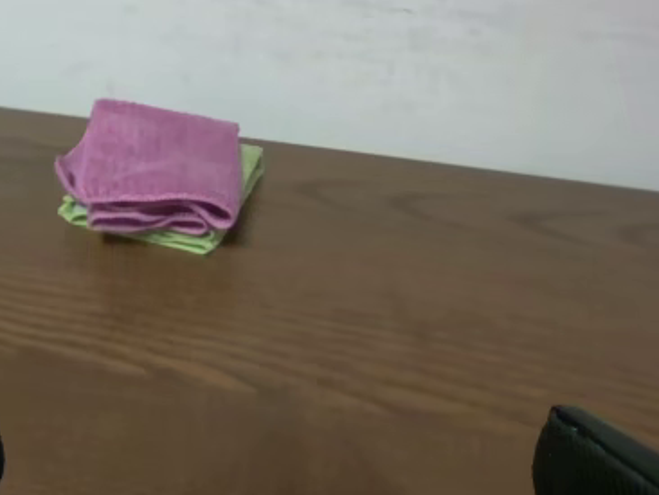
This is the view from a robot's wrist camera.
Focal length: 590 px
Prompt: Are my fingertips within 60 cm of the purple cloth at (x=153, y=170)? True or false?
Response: true

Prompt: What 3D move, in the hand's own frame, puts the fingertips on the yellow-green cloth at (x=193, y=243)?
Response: left by 5.3 cm, down by 13.1 cm, forward by 31.7 cm

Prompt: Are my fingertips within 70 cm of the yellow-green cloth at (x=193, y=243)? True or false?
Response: true

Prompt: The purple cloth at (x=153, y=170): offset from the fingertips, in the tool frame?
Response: left by 8.0 cm, down by 7.6 cm, forward by 32.6 cm

